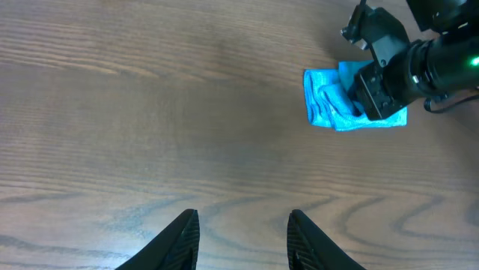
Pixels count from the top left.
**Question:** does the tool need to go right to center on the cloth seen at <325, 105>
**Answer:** yep

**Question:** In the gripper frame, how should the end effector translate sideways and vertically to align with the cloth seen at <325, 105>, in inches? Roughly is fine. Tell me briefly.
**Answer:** Move 5 in to the right and 2 in down.

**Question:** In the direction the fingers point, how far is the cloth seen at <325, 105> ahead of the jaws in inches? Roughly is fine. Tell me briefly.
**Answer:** Approximately 12 in.

